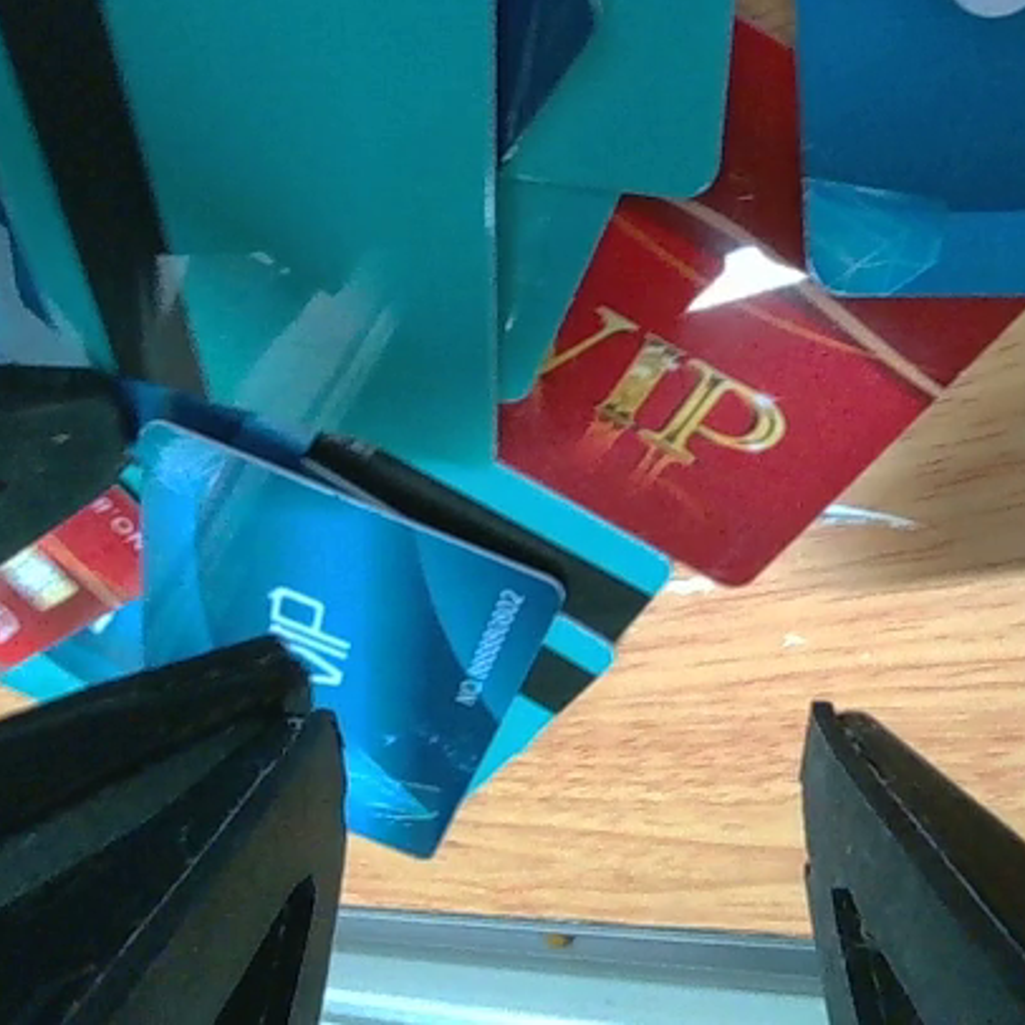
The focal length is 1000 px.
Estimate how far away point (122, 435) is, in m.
0.121
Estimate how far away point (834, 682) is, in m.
0.117
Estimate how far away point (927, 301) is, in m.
0.084
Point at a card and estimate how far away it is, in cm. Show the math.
Location: (417, 632)
Opposite edges: (148, 579), (498, 723)
Span in pixels = sqrt((498 - 148)^2 + (723 - 579)^2) = 378 px
True span ≈ 5.3 cm
Distance from the camera = focal length * true span / span in pixels = 1000 * 5.3 / 378 = 14.0 cm
